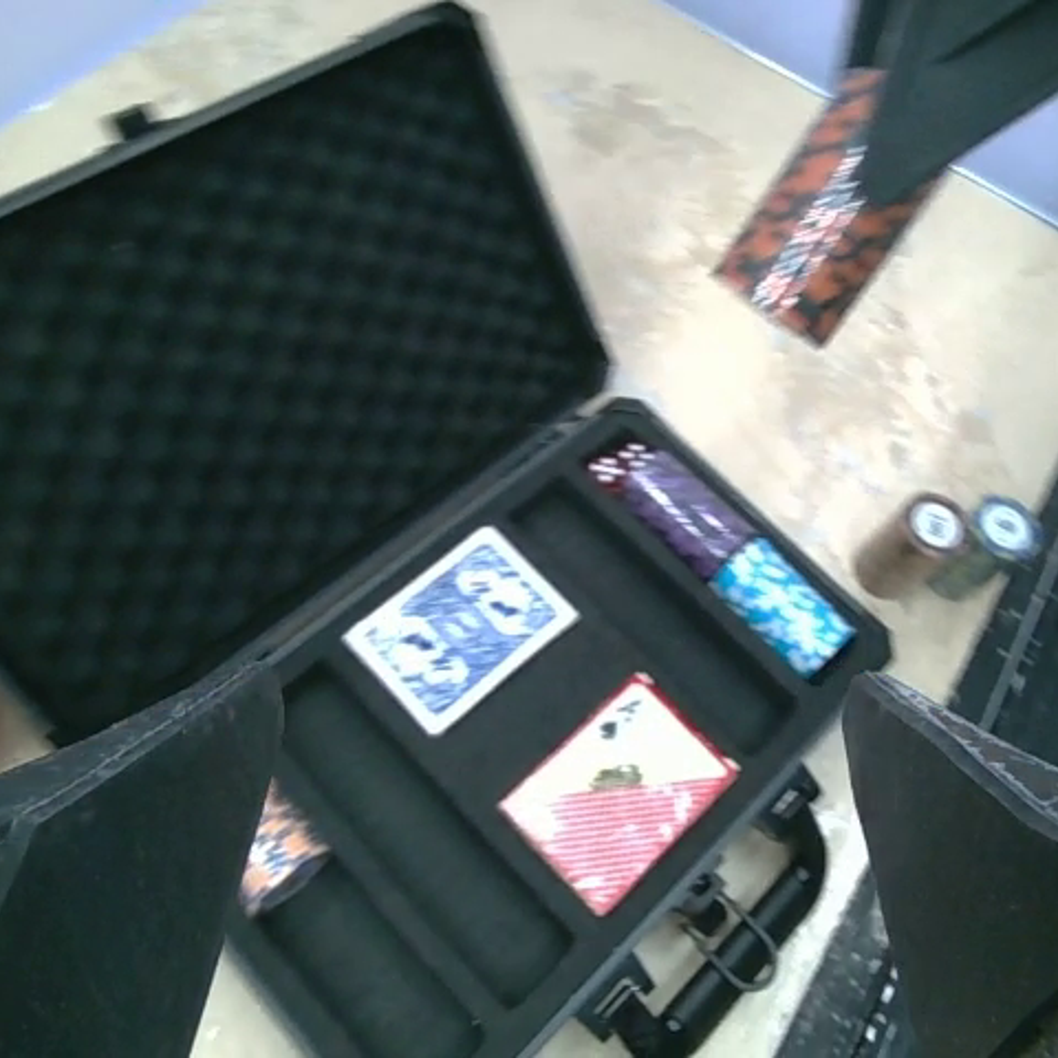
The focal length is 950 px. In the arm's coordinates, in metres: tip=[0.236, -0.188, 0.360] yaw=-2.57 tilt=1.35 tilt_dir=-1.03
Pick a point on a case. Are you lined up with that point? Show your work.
Case: pixel (184, 391)
Spot straight below the gripper: (496, 932)
Gap right in the image ≈ -0.151 m
Gap up in the image ≈ 0.208 m
Image right, in the arm's axes = (cos(yaw), sin(yaw)) = (cos(-2.57), sin(-2.57)) = (-0.841, -0.541)
Image up, in the arm's axes = (-sin(yaw), cos(yaw)) = (0.541, -0.841)
Move = gap right × image right + gap up × image up = -0.151 × (-0.841, -0.541) + 0.208 × (0.541, -0.841) = (0.240, -0.093) m
Goal = tip + move = (0.236, -0.188) + (0.240, -0.093) = (0.476, -0.281) m
Length of the move = √(0.240² + (-0.093)²) = 0.257 m
Lined up (within 0.02 m)? 0.257 ≥ 0.02, so no
